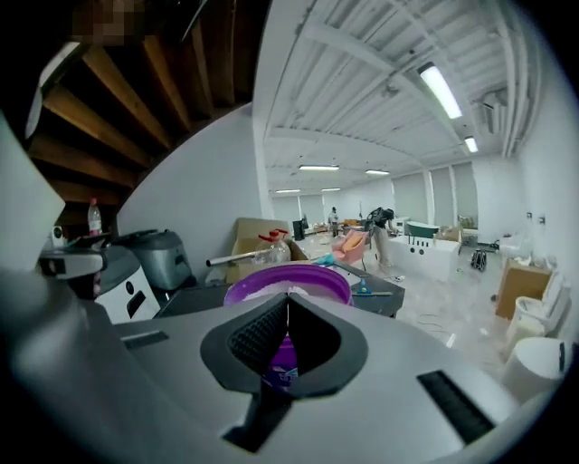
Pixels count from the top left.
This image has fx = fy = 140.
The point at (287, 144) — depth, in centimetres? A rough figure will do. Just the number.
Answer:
256
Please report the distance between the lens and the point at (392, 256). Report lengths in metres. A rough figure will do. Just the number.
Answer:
2.69
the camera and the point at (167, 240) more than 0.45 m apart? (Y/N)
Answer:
Y
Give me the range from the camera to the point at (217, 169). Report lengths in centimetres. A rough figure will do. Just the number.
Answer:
128
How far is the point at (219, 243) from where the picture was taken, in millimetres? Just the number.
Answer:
1355
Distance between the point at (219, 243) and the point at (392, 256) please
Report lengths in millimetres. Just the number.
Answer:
3405
